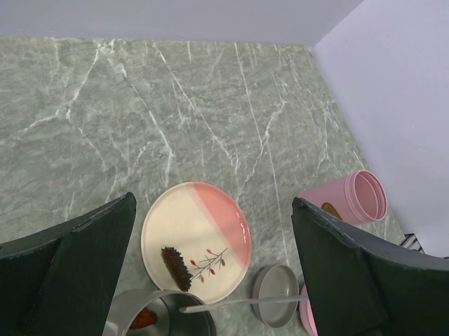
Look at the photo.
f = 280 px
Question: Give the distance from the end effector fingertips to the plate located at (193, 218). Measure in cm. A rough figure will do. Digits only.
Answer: 35

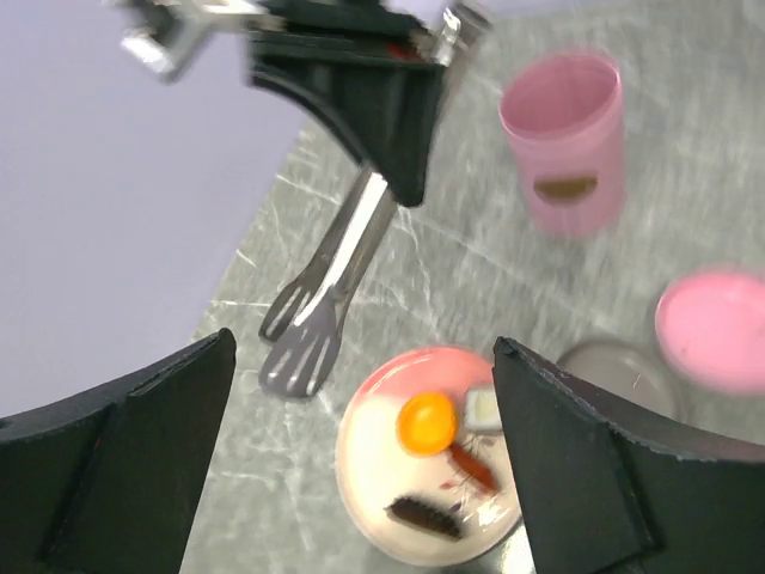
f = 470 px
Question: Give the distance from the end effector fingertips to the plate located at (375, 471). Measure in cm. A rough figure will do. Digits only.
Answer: 38

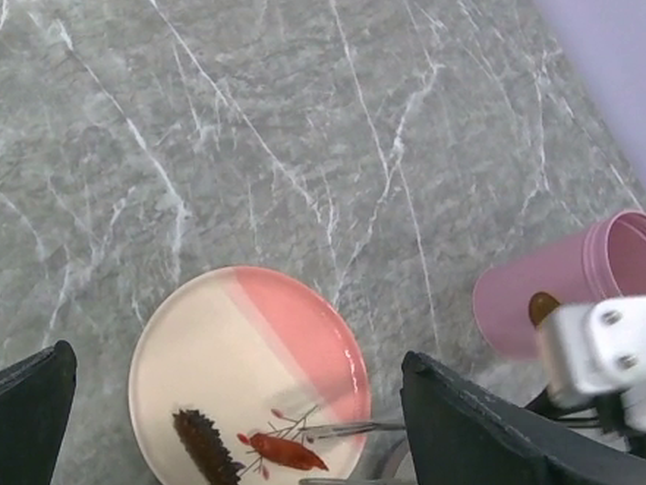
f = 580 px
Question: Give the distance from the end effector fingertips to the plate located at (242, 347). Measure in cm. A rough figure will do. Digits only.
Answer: 33

